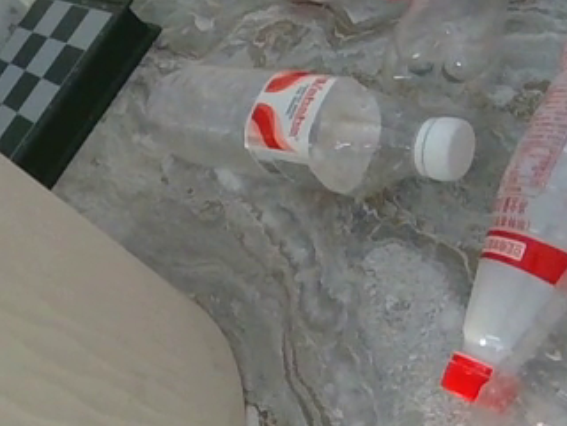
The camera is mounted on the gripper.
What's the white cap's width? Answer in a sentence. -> The white cap is approximately 33 millimetres in width.
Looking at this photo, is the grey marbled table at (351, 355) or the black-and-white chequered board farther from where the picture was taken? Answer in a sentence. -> Measured from the camera, the farther of the grey marbled table and the black-and-white chequered board is the black-and-white chequered board.
